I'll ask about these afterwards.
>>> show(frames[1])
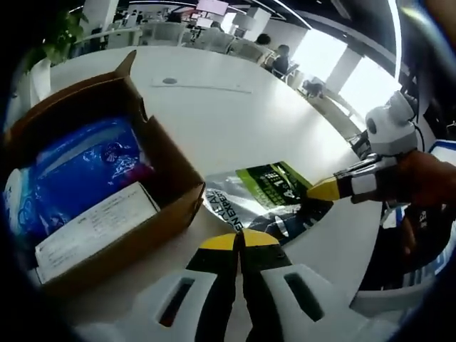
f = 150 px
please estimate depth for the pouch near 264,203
0.168 metres

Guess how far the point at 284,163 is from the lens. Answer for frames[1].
0.236 metres

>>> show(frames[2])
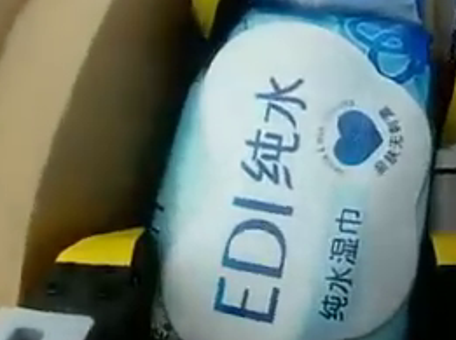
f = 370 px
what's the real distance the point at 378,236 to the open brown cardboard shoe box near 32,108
0.113 metres

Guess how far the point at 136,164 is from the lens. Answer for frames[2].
0.125 metres

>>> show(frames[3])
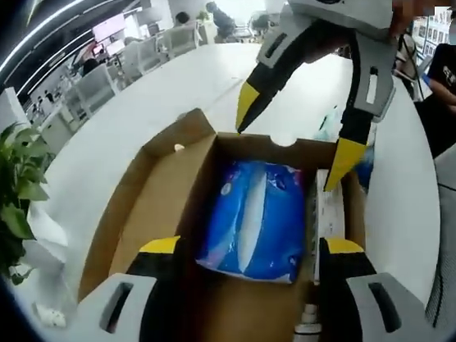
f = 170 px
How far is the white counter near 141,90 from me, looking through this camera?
0.590 metres

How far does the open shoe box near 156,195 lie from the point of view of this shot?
0.201 metres

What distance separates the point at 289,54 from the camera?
0.108 metres

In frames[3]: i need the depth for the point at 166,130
0.231 metres

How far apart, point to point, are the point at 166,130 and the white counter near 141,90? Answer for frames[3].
0.522 metres

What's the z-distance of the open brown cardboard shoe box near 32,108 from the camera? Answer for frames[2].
0.111 metres

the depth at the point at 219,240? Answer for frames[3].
0.149 metres

